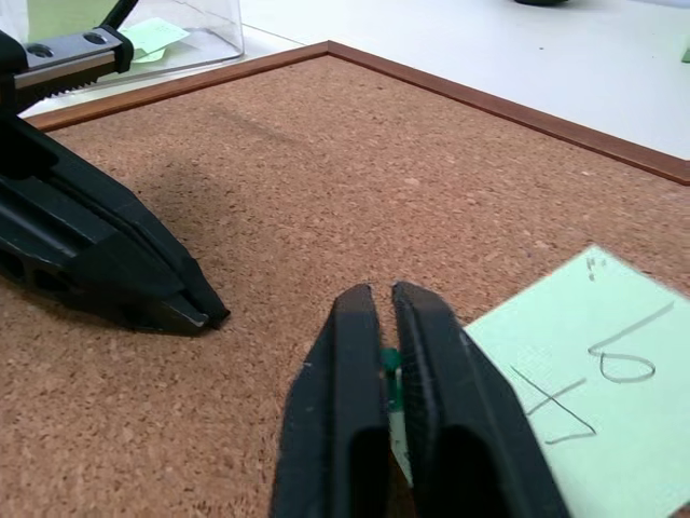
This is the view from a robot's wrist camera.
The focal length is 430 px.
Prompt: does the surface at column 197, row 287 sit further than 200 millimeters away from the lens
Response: no

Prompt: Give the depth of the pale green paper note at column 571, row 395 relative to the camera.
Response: 96 millimeters

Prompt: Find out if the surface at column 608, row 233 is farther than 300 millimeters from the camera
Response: no

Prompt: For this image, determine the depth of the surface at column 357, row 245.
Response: 137 millimeters

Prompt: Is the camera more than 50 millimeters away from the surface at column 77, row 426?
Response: yes

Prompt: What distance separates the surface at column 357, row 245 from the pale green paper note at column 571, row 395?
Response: 72 millimeters

